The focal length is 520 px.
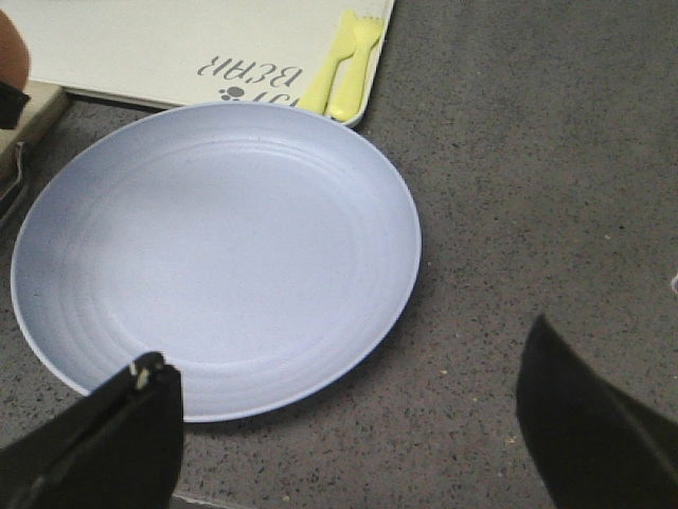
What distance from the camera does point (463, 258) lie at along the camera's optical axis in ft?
1.081

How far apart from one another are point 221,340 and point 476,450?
143mm

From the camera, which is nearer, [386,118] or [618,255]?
[618,255]

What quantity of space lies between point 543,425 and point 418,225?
0.204m

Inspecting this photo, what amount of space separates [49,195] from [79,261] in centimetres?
4.3

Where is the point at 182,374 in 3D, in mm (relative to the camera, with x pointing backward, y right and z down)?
(-272, -79, 69)

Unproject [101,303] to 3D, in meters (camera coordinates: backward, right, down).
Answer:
(-0.301, -0.135, 0.035)

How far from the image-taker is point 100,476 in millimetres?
83

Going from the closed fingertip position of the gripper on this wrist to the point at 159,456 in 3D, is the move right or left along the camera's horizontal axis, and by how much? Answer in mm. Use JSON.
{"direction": "left", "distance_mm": 38}

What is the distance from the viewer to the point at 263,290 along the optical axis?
30.9cm

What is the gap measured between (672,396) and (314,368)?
0.624ft

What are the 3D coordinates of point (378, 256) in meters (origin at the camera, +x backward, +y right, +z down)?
(-0.315, 0.026, 0.008)

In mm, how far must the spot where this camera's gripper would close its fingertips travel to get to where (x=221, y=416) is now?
136

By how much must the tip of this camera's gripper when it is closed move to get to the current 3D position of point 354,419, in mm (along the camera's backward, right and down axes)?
(-149, 7, 58)

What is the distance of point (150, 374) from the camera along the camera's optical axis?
101mm

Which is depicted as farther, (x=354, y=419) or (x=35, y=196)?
(x=35, y=196)

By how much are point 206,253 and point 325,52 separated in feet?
0.751

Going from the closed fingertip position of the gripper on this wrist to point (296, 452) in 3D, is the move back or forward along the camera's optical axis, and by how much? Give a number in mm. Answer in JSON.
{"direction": "forward", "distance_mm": 138}

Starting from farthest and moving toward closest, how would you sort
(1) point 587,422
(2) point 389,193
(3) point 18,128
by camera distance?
(3) point 18,128 > (2) point 389,193 > (1) point 587,422

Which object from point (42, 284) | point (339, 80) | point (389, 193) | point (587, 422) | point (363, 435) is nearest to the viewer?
point (587, 422)

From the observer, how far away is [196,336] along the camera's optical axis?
28.9 centimetres

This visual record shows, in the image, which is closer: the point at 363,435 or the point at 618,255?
the point at 363,435

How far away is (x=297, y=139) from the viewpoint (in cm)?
36.5

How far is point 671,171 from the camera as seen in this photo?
1.262 ft

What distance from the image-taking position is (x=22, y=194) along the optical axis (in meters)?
0.348

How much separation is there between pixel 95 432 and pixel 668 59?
1.814 feet

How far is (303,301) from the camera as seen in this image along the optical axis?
303 mm
